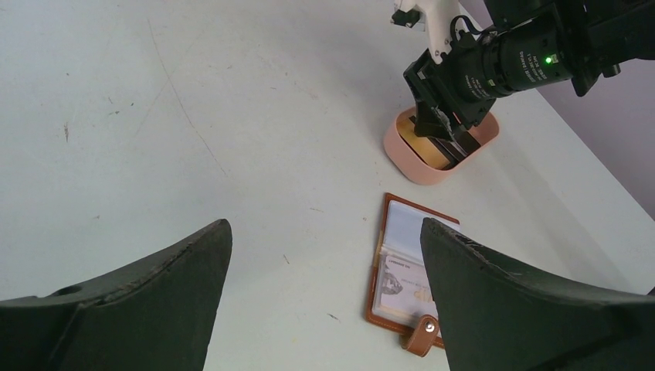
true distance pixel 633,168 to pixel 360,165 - 578mm
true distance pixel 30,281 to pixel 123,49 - 282mm
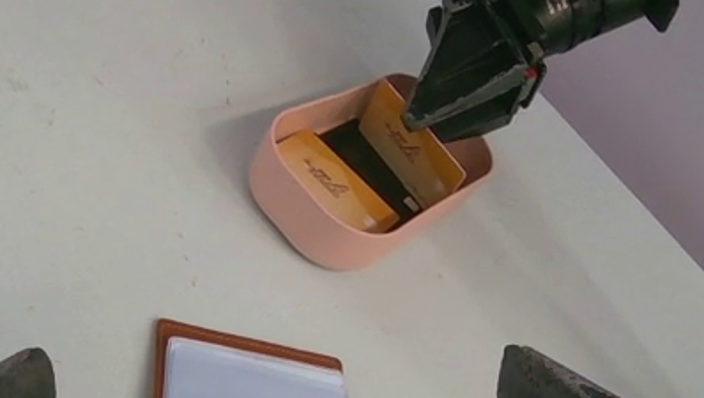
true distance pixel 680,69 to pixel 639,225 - 161mm
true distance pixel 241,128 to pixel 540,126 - 332mm
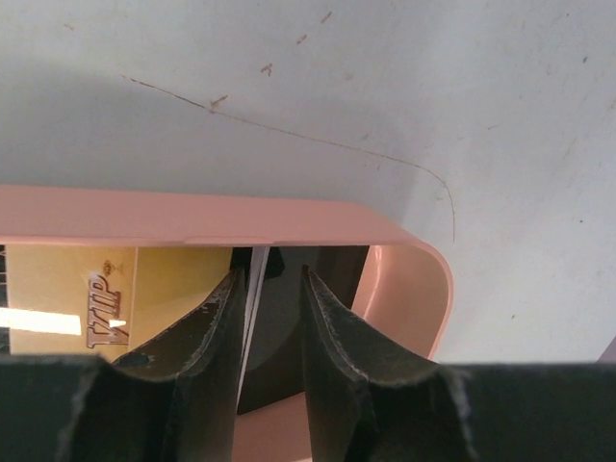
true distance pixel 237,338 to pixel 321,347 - 35mm
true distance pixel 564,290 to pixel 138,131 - 282mm
